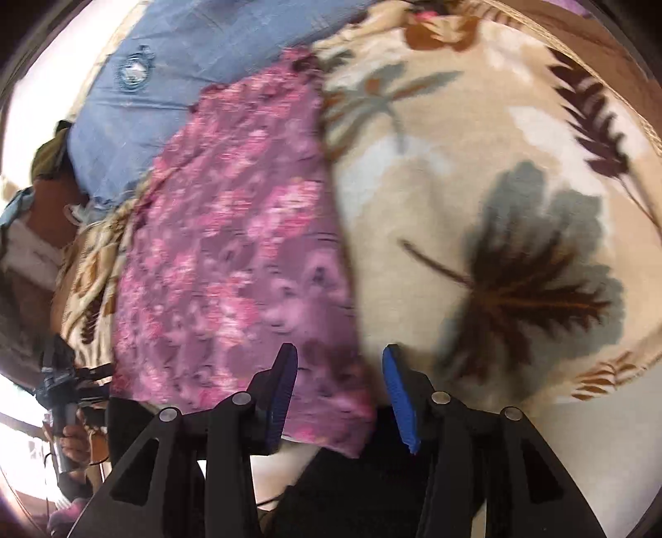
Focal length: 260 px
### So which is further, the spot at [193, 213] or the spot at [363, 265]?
spot at [193, 213]

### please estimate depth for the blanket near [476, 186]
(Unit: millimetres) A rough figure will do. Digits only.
111

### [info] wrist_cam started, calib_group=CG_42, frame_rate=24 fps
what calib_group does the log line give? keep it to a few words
calib_group is CG_42

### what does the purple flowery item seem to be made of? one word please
fabric

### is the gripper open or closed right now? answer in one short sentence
the gripper is open.

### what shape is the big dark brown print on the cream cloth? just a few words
a leaf with pointed lobes

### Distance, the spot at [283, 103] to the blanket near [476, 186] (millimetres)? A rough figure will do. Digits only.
227

